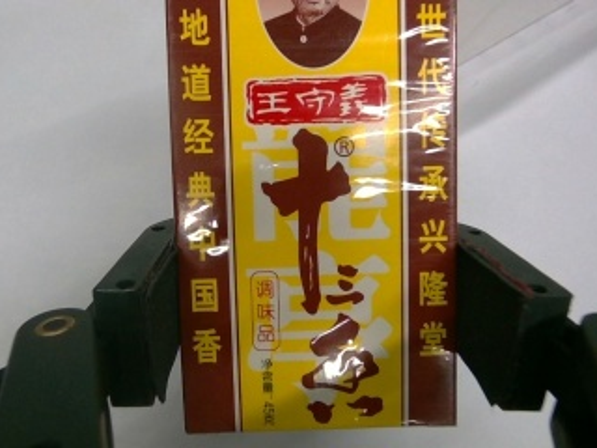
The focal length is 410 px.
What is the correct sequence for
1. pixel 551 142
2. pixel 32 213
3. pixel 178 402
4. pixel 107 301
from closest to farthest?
pixel 107 301 → pixel 178 402 → pixel 32 213 → pixel 551 142

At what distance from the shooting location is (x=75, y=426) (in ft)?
0.140

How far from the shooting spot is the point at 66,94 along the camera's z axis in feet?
0.569

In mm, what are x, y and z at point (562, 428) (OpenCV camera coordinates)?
(41, 32, 65)

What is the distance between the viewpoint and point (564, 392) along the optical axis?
2.55 inches

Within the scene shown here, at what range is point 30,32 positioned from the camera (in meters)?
0.184

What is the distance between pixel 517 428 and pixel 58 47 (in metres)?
0.247

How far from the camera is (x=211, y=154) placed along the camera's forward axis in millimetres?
74

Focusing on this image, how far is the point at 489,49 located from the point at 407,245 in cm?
18.7

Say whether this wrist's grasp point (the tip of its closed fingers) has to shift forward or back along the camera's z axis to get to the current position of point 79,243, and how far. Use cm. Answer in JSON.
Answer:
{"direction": "forward", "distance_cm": 3.5}

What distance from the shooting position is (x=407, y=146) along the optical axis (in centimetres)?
7.6

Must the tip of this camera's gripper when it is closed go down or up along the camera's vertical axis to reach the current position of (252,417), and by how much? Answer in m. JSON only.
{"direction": "down", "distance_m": 0.029}

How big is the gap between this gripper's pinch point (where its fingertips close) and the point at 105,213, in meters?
0.089

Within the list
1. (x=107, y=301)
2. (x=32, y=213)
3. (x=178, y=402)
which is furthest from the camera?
(x=32, y=213)

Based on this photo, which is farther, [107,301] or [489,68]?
[489,68]

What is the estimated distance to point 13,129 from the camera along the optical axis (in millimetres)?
164

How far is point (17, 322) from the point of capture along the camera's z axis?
13.5 cm

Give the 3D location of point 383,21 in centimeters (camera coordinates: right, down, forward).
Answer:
(1.5, -3.7, 7.4)

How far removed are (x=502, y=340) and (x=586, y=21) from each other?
0.248 m

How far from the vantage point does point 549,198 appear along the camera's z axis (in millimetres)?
185

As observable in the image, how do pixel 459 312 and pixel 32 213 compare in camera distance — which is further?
pixel 32 213

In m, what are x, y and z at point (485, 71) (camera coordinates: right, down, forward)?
(0.094, -0.077, 0.211)

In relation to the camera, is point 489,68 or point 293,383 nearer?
point 293,383

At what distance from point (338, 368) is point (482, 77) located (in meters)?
0.186

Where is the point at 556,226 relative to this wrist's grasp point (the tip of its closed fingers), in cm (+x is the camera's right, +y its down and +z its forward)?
(10.8, -0.6, 6.6)

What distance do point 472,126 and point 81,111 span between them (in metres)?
0.179

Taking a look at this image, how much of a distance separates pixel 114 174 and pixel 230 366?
0.381 feet
